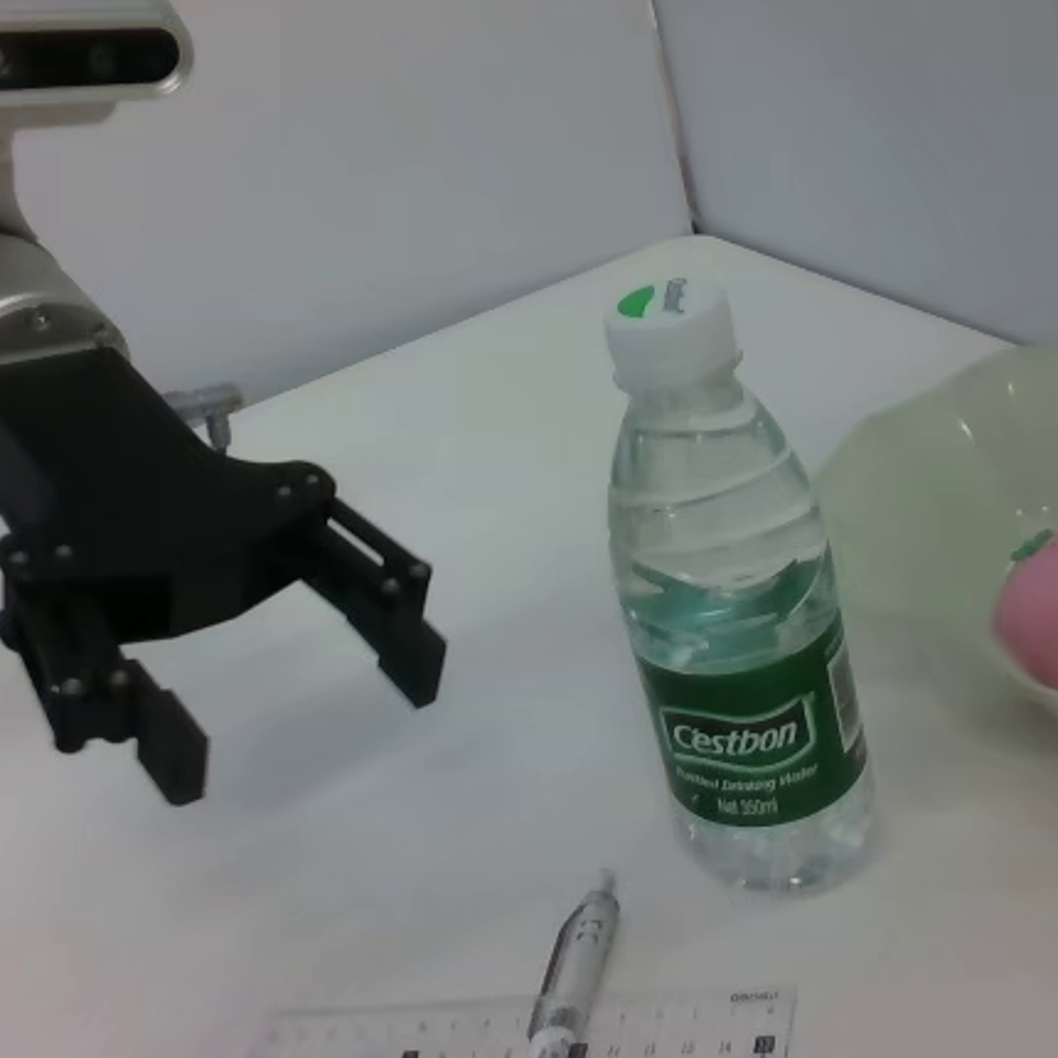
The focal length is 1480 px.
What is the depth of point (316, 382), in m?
0.902
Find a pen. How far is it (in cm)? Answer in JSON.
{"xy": [564, 1007], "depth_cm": 40.5}
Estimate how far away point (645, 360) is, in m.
0.370
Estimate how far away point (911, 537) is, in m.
0.527
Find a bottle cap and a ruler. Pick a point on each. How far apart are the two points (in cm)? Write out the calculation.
Bottle cap: at (668, 330), depth: about 36.4 cm
Ruler: at (739, 1022), depth: about 39.7 cm
Offset in the image plane: about 18.1 cm
Depth offset = 39.7 - 36.4 = 3.3 cm
Straight-line distance = sqrt(offset in the image plane^2 + depth offset^2) = sqrt(18.1^2 + 3.3^2) = 18.4 cm
